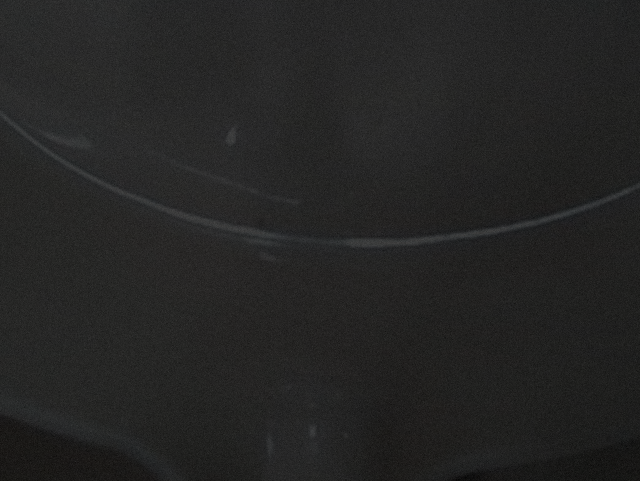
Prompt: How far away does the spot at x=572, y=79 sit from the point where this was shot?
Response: 18.4 centimetres

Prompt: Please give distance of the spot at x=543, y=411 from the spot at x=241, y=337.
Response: 5.5 centimetres

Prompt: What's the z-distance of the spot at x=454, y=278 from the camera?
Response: 18.5 centimetres

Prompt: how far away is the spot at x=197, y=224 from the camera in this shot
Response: 19.8 centimetres

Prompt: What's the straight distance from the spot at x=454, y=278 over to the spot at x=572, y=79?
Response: 4.5 centimetres

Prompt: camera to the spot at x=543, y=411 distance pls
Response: 15.3 centimetres

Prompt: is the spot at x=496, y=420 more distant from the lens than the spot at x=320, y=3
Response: no

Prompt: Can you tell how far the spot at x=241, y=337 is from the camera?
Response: 17.4 centimetres

